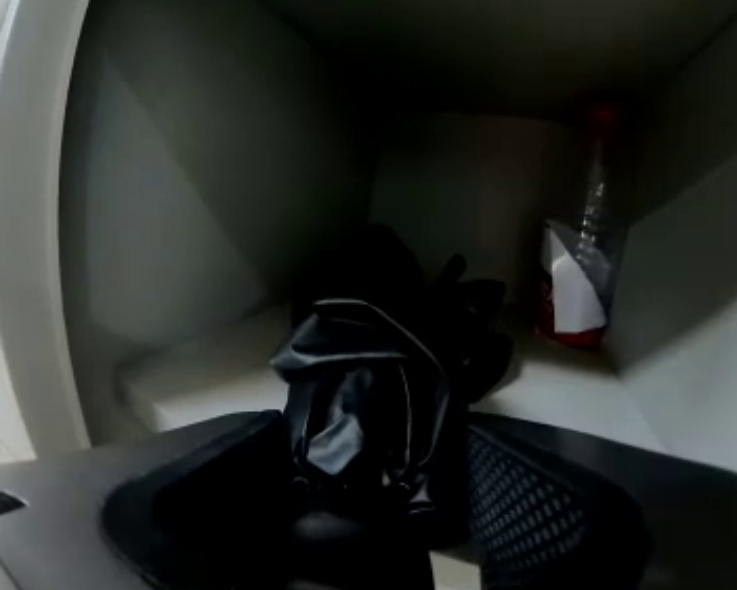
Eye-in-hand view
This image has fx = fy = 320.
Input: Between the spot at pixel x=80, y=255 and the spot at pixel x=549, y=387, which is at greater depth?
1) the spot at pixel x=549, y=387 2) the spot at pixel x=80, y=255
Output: 1
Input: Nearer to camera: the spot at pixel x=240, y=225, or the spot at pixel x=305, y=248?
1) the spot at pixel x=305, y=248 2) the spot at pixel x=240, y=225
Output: 2
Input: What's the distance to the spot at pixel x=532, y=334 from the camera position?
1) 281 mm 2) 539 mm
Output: 1
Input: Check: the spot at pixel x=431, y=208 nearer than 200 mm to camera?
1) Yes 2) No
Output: 2
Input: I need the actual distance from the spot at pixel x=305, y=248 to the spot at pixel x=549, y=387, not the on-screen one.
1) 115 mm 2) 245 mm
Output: 2
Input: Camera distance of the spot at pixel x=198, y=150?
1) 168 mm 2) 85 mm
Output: 1
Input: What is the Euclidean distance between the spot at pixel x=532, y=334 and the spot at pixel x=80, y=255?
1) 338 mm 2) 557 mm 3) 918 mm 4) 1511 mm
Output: 1
